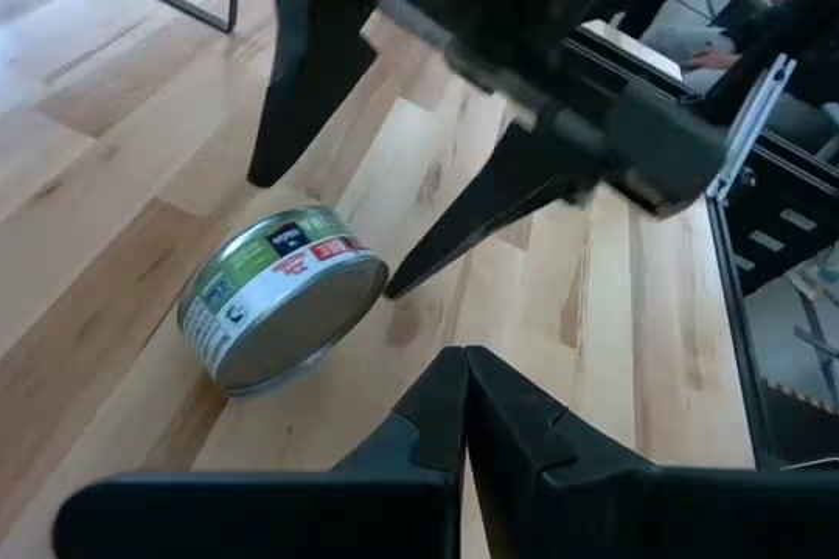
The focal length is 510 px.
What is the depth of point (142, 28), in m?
0.34
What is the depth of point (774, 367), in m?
1.87
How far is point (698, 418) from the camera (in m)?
0.33
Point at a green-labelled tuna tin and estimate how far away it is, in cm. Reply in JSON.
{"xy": [286, 288], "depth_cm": 17.6}
